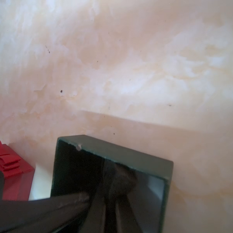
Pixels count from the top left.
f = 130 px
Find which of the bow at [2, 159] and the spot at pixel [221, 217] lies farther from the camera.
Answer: The bow at [2, 159] is the more distant one.
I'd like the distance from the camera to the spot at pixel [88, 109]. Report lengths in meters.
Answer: Somewhere near 0.126 meters.
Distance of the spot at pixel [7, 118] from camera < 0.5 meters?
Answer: Yes
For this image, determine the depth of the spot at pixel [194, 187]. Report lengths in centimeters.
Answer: About 8.8 centimeters from the camera.
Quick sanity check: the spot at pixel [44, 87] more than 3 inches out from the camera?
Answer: Yes
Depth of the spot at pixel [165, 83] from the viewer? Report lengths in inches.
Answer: About 3.8 inches from the camera.
